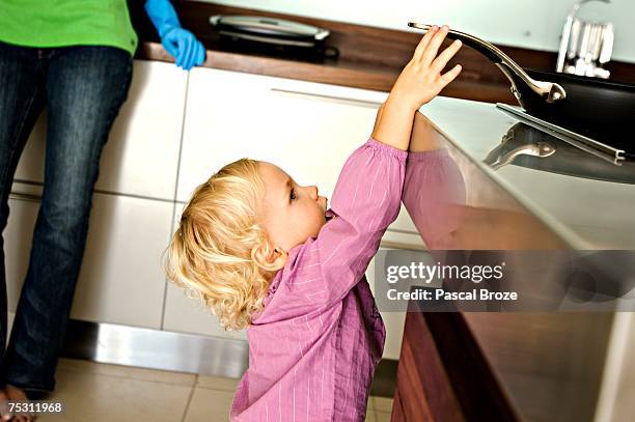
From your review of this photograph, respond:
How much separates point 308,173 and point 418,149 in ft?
4.53

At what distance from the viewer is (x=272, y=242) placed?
122 centimetres

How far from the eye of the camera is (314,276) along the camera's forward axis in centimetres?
111

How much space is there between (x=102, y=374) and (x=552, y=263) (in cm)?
210

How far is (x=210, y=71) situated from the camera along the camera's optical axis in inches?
88.7

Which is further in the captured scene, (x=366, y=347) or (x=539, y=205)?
(x=366, y=347)

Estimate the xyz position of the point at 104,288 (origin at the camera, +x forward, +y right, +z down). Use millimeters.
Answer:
(2395, -603, 220)

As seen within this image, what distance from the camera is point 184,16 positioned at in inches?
106

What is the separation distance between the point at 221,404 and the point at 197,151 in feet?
2.24

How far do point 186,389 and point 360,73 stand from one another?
0.99 m

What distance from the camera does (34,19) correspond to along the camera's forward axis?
203cm

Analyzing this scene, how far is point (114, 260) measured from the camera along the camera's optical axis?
2.38 m

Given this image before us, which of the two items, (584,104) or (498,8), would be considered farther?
(498,8)

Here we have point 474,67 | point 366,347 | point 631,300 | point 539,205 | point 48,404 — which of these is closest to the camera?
point 631,300

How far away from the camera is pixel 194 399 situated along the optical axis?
2271 millimetres

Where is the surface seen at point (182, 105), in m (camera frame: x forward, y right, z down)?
(2.28, -0.36, -0.29)

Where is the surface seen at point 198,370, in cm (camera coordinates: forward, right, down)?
(245, -34, 46)

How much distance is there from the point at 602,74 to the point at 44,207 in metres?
1.64

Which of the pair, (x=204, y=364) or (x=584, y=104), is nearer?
(x=584, y=104)

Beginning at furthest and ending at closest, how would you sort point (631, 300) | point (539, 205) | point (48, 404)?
point (48, 404), point (539, 205), point (631, 300)

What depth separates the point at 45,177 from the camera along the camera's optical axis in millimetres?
2076

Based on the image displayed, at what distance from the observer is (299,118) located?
2281mm

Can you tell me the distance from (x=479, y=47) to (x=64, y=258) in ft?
4.71
